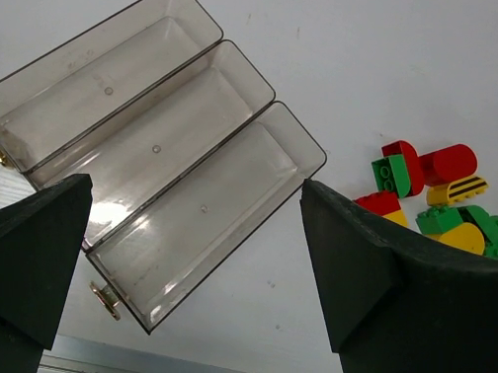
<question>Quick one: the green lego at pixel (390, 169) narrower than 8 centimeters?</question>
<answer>Yes.</answer>
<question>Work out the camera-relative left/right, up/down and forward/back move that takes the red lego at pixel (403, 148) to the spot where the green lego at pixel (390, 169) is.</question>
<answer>Left 1.6 centimeters, down 2.3 centimeters, back 0.2 centimeters.</answer>
